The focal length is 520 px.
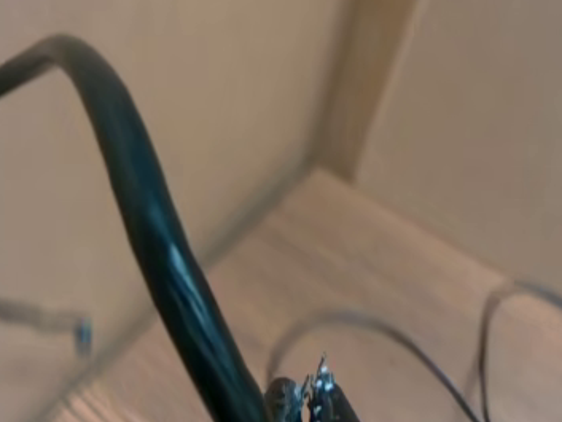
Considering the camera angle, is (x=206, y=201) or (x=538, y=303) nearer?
(x=206, y=201)

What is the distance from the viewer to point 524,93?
0.487 meters

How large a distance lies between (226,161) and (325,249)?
0.530 ft

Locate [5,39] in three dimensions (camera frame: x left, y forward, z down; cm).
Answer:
(13.5, 26.4, -8.5)

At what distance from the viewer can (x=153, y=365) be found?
48.3cm

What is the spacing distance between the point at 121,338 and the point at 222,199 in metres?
0.172

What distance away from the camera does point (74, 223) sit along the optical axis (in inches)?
15.04

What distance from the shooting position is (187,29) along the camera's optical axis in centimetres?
37.4

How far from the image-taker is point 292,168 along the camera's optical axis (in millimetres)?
675

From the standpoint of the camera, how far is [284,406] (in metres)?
0.079

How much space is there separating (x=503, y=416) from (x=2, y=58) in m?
0.503

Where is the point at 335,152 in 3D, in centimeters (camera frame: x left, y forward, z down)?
(-7.1, 66.8, -7.6)

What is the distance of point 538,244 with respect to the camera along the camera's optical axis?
0.559 m

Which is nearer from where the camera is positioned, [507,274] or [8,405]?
[8,405]

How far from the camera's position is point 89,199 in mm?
384

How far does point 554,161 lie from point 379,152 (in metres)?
0.198

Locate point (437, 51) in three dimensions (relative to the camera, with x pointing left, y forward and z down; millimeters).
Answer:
(-159, 519, -162)

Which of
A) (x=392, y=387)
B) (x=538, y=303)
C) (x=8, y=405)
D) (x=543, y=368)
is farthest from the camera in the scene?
(x=538, y=303)

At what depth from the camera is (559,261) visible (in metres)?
0.556

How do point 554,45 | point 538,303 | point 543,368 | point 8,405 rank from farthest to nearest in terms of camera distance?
point 538,303
point 543,368
point 554,45
point 8,405

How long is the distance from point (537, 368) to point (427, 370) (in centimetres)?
12.5

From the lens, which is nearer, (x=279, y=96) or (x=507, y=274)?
(x=279, y=96)

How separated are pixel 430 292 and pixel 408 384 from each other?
0.121m
